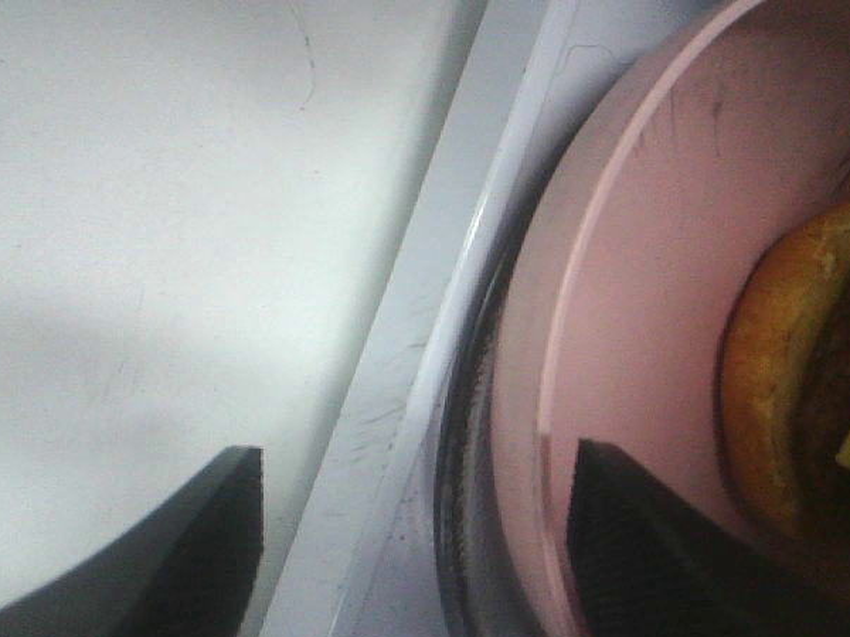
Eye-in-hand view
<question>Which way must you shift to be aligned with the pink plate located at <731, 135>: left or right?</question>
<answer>Right</answer>
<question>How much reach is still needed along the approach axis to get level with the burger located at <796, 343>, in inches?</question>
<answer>About 3.2 in</answer>
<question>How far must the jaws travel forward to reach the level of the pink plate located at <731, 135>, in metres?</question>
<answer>About 0.105 m</answer>
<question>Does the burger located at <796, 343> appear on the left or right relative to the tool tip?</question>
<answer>Right</answer>
